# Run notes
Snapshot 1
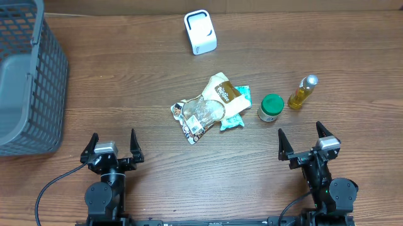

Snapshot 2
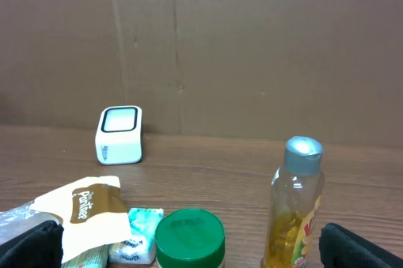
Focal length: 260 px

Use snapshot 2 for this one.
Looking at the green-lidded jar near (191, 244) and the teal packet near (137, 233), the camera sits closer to the green-lidded jar.
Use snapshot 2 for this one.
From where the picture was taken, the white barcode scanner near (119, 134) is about 20.1 in away.
